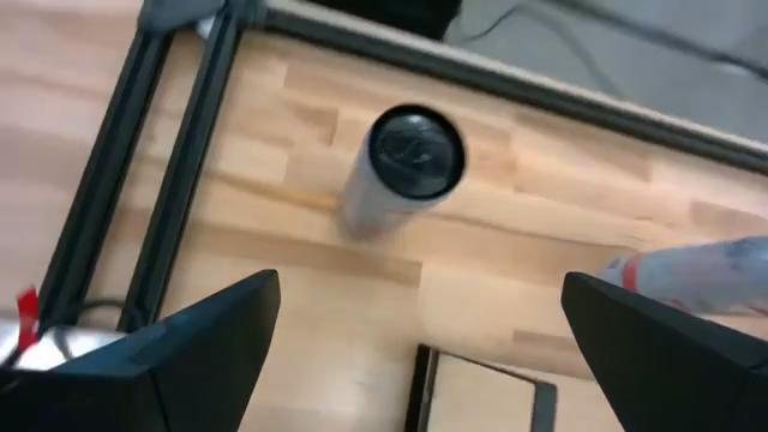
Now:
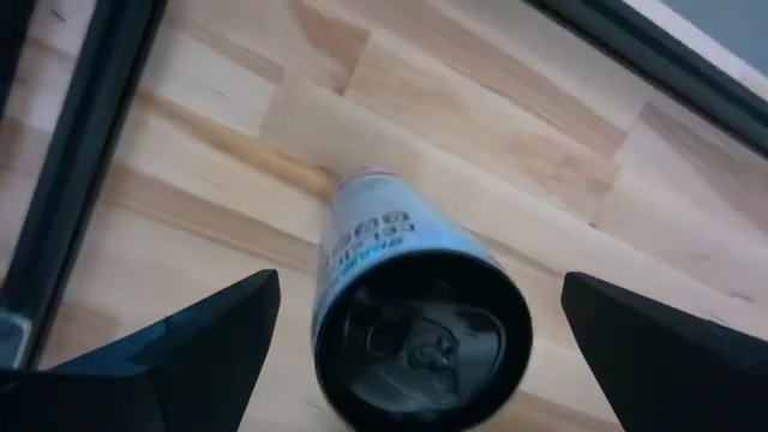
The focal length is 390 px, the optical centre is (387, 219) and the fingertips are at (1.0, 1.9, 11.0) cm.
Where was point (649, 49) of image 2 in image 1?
[500, 82]
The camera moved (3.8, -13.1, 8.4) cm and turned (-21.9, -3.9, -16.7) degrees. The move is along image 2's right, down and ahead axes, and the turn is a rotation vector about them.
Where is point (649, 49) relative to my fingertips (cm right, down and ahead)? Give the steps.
In image 1: (500, 82)
Lens distortion: small
With the camera's turn undone = (500, 82) rotated by (21.9, 3.9, 16.7) degrees = (629, -69)
Shift in y = -69 − 49 = -118 px
Pixels from centre = -69 − 219 = -288 px
Depth = (focal length × move down − pixels from centre × move ahead) / shift = (390 × (-13.1) − (-288) × 8.4) / (-118) = (-5109 − (-2419.2)) / (-118) = -2689.8 / (-118) = 22.8 cm
Right of the camera ≈ 15.6 cm
Down from the camera ≈ -10.1 cm
From the fingertips = (right, down, depth) − fingertips = (15.6, -10.1, 22.8) − (1.0, 1.9, 11.0) = (14.6, -12.0, 11.8) cm
Between the fingers? no
